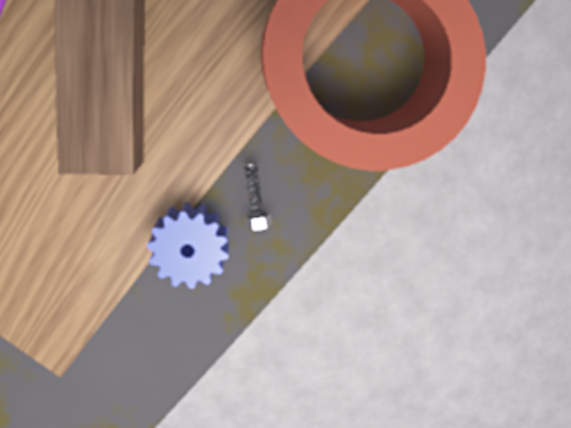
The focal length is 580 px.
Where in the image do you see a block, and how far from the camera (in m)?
[99, 55], 0.281 m

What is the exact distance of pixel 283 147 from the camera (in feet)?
1.11

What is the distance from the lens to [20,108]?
0.32m

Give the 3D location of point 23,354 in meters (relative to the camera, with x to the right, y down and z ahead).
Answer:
(-0.182, 0.095, 0.365)

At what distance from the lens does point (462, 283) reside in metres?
1.36

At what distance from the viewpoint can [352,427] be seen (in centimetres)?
146.8

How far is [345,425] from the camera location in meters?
1.47

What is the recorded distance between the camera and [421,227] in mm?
1316

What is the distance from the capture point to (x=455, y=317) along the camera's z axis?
1390mm

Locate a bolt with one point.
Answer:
(255, 198)

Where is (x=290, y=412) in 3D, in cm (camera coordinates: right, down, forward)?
(1.8, 51.4, 144.2)

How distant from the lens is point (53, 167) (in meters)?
0.33

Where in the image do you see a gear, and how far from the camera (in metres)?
[186, 257], 0.332 metres

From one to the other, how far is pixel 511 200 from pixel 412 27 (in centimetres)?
109.4
